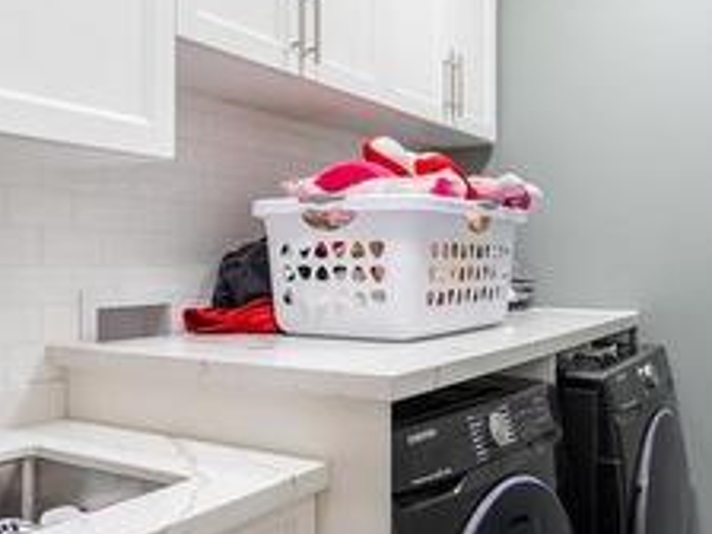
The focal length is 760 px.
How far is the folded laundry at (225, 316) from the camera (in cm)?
181.7
